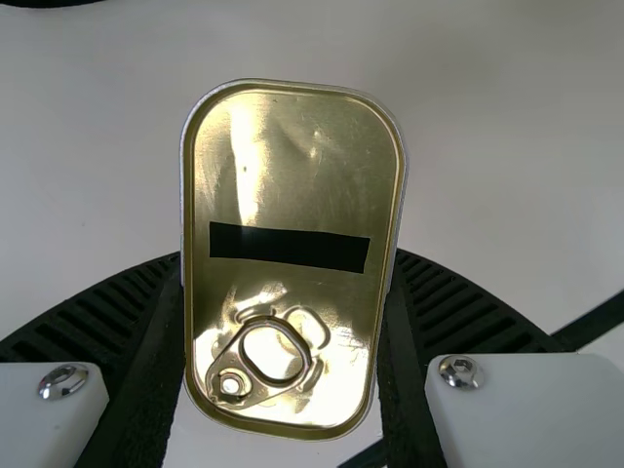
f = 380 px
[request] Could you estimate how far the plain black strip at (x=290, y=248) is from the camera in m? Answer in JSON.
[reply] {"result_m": 0.097}
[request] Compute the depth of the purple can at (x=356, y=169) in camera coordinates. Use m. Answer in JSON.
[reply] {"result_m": null}
